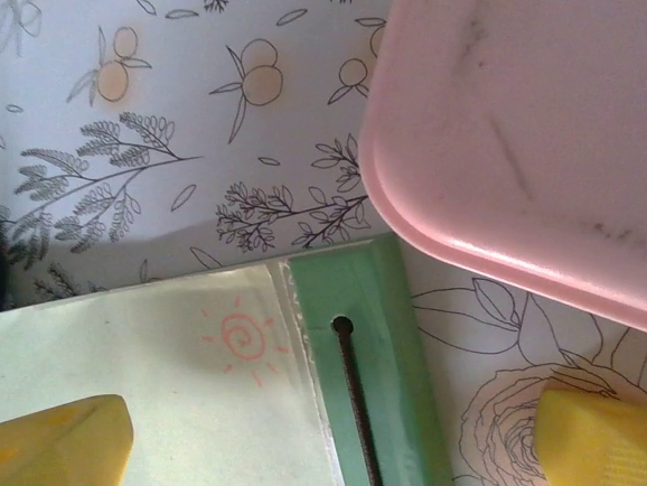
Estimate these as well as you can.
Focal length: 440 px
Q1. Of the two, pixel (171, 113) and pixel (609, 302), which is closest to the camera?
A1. The closer one is pixel (609, 302).

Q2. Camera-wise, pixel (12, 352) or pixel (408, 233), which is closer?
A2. It looks like pixel (408, 233) is nearer.

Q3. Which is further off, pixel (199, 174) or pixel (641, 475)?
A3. It would be pixel (199, 174).

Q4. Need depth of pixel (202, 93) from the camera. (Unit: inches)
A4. Its depth is about 4.3 inches.

